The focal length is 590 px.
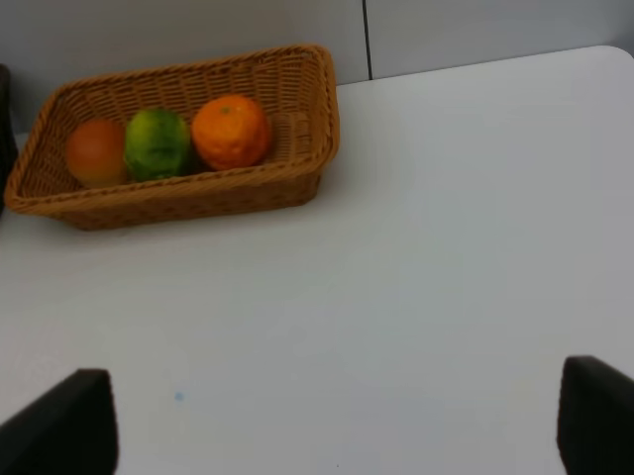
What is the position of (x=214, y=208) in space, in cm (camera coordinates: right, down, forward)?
(-9.0, -3.0, 53.5)

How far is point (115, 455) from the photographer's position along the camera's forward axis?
0.394ft

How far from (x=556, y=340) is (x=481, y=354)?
0.051 metres

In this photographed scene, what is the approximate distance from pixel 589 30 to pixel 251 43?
1.174 feet

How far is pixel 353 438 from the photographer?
38.7 cm

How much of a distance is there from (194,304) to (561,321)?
27.8 cm

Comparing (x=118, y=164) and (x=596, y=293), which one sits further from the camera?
(x=118, y=164)

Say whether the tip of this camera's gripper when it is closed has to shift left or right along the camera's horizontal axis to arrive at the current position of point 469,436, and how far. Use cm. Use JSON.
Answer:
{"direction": "right", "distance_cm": 9.2}

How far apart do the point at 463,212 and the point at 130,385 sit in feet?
0.986

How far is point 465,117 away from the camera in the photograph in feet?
1.964

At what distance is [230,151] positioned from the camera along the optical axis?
53.7 centimetres

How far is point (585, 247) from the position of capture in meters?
0.464

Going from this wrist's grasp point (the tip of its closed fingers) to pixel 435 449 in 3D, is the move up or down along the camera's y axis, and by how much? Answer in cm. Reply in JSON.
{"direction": "down", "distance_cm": 9.9}

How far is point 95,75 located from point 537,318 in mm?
498

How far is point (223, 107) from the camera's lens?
1.807ft

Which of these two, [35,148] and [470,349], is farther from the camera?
[35,148]

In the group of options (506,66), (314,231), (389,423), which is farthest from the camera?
(506,66)

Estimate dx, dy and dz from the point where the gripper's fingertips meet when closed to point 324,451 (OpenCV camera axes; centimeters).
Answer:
(0.1, 10.4, 26.5)

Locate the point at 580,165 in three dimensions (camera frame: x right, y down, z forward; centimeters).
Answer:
(23.1, -6.6, 52.6)

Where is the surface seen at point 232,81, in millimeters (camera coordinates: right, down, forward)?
(-85, -165, 617)

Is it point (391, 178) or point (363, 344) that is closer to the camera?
point (363, 344)

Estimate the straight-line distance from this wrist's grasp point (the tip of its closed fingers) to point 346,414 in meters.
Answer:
0.293

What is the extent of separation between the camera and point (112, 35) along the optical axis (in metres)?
0.603

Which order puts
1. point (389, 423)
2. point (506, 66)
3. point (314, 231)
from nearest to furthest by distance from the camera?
point (389, 423) → point (314, 231) → point (506, 66)

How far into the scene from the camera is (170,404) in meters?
0.427

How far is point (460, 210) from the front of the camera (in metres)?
0.512

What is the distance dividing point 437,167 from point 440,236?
8.7 cm
